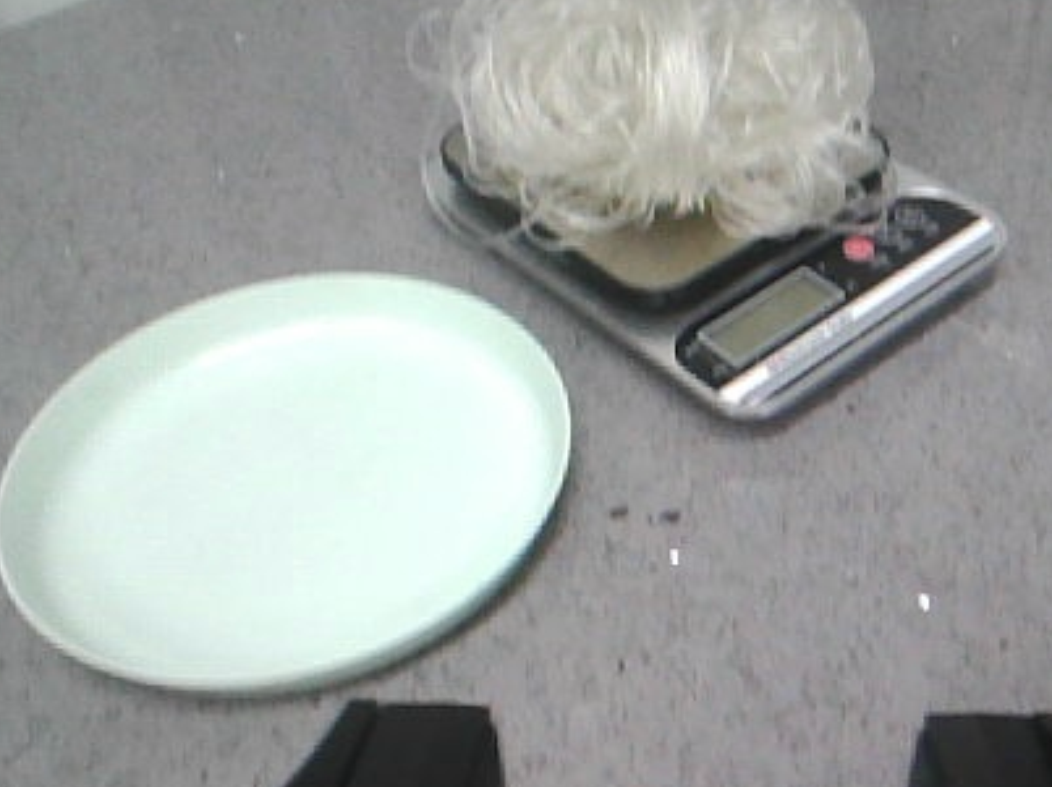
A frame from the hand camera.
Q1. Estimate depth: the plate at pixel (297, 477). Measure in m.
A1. Close to 0.44 m.

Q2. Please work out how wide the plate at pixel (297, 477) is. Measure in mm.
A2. 182 mm, roughly.

